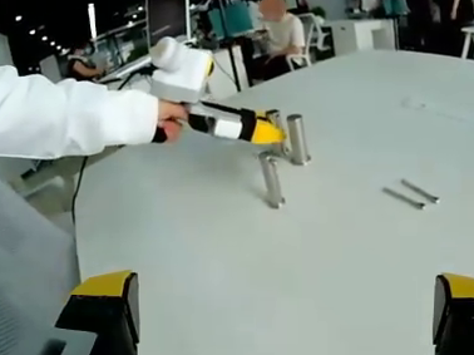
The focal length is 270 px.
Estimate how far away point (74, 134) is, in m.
0.238
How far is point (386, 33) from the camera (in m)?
3.324
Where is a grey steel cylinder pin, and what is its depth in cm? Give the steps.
Location: (300, 154)
Edge pixels: (293, 114), (301, 165)
Span in pixels = sqrt((301 - 293)^2 + (165 - 114)^2) = 52 px
Physical span ≈ 6.7 cm
Distance from the camera = focal length * physical span / span in pixels = 270 * 6.7 / 52 = 34.8 cm
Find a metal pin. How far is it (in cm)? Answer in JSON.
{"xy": [275, 198], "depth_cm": 27.6}
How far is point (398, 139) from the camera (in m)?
0.352
